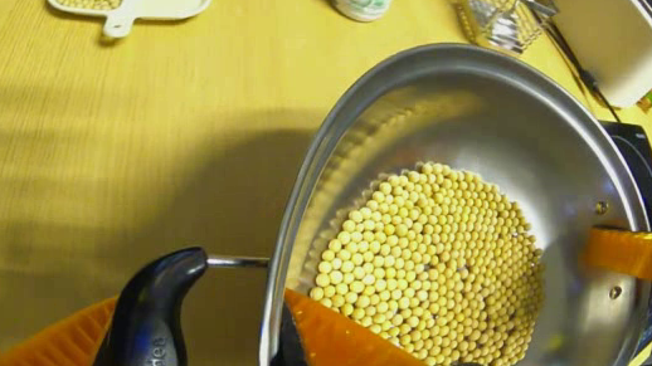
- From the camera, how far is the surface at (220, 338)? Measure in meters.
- Close to 0.226 m.
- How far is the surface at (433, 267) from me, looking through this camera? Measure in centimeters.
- Close to 22.3 cm.
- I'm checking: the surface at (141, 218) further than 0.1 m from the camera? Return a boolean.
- true
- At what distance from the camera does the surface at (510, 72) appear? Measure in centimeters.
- I'd estimate 21.1 cm.
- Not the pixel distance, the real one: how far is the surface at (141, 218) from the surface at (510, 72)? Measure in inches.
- 9.7 in
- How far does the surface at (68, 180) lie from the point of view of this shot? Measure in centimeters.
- It's 22.6 cm away.
